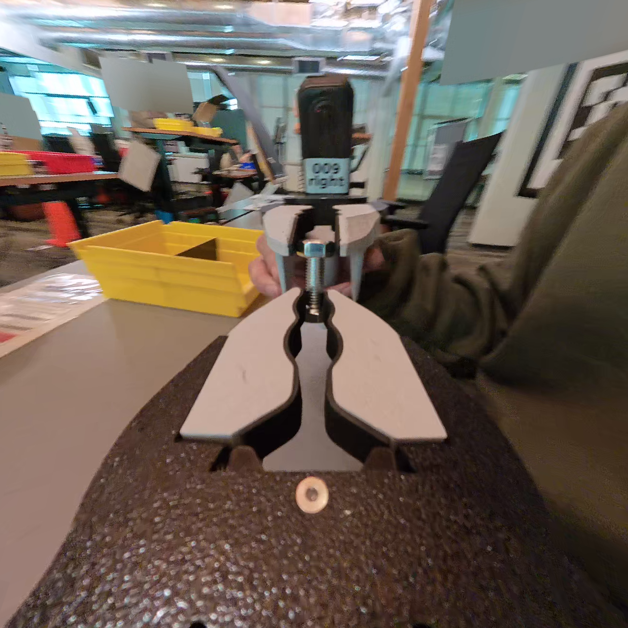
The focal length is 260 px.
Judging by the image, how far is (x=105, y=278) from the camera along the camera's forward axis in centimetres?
45.3

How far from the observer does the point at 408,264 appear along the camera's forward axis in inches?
12.38

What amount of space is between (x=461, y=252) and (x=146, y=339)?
12.996 feet

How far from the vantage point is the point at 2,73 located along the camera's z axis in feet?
15.44

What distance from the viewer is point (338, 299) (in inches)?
4.53

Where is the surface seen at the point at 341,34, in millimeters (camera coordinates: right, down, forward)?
(479, -4842, 4570)

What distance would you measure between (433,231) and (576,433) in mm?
1106

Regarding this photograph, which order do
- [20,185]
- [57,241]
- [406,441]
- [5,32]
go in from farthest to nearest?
[5,32]
[57,241]
[20,185]
[406,441]

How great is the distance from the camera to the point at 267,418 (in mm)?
67

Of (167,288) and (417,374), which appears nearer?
(417,374)

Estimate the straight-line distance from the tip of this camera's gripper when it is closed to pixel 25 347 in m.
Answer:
0.45

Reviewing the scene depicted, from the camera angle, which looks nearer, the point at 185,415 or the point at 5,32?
the point at 185,415

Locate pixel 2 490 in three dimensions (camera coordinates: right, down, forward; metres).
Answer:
(-0.249, 0.141, 0.210)

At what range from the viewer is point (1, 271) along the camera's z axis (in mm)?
2152

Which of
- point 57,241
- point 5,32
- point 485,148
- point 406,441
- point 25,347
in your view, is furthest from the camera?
point 5,32

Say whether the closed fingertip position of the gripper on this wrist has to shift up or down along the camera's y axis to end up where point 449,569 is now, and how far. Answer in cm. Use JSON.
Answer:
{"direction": "down", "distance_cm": 5.0}

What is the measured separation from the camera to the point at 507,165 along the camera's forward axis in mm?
3295

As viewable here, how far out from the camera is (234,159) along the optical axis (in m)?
4.40

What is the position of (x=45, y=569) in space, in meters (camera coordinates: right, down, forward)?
(-0.176, 0.167, 0.173)

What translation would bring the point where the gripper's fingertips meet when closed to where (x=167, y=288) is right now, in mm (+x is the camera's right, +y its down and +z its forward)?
(-244, -32, 296)

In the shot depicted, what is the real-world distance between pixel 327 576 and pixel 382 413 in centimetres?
3.5

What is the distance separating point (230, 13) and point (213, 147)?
3071 millimetres

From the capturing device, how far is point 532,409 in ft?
0.75

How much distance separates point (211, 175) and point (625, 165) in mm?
4435

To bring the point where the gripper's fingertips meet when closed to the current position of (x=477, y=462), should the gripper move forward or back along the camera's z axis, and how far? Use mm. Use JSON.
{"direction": "back", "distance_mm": 85}

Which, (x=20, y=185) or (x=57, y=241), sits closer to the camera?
(x=20, y=185)

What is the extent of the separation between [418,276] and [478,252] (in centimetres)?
393.3
